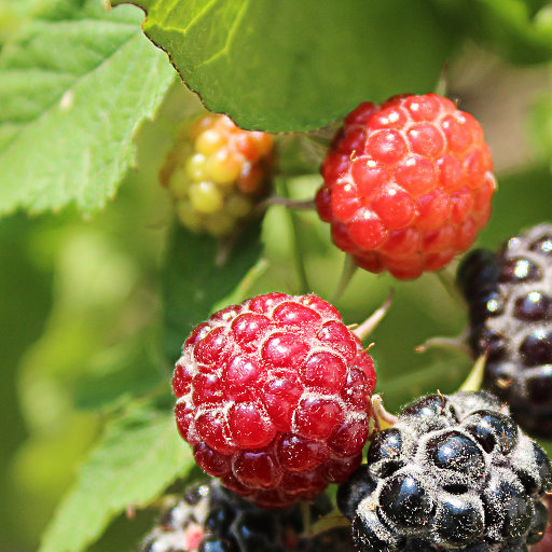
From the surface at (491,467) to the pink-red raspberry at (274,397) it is 14mm.
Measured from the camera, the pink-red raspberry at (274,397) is 85mm away.
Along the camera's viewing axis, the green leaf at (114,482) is 100mm out.
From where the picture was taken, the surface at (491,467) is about 87mm away.
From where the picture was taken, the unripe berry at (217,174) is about 97mm away.
